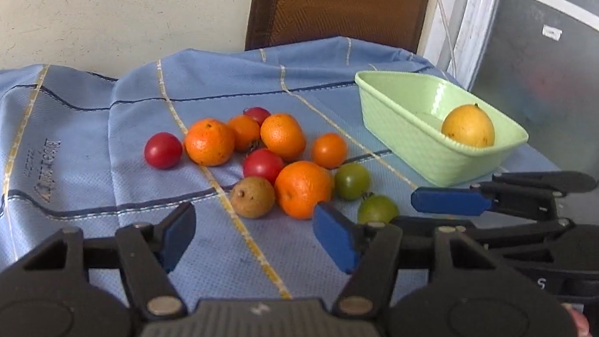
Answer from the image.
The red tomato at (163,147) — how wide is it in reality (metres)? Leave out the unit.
0.028
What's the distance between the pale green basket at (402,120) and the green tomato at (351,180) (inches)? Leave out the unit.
3.7
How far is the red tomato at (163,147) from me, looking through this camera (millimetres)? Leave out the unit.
228
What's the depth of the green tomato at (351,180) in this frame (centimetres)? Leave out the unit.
22.0
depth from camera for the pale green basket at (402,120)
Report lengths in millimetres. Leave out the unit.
271
